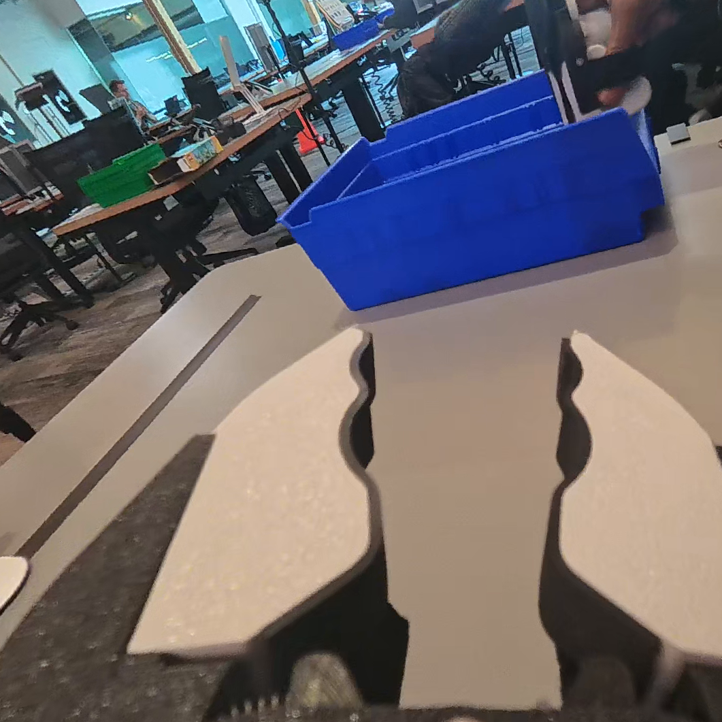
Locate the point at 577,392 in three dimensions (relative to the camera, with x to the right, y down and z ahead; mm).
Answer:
(42, 6, 96)

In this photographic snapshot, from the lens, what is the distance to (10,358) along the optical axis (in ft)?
14.154

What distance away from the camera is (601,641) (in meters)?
0.063

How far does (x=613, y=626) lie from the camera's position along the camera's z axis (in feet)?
0.198

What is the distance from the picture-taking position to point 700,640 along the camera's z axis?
5.5cm

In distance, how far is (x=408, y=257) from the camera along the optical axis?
1.504 feet

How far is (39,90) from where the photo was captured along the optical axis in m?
4.803

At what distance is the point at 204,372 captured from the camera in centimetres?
56.8

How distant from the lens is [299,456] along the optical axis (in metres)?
0.091

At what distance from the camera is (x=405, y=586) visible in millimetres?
250
